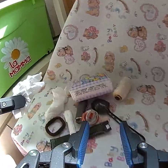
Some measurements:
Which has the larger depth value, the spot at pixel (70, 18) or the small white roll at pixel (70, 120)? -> The spot at pixel (70, 18).
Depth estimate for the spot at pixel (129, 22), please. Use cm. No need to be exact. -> Approximately 18 cm.
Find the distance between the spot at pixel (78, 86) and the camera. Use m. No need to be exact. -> Approximately 0.20 m.
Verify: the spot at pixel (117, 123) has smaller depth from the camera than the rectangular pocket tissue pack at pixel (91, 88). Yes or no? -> Yes.
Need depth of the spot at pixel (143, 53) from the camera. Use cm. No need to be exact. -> Approximately 20 cm.
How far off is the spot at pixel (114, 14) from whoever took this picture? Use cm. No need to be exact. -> Approximately 19 cm.
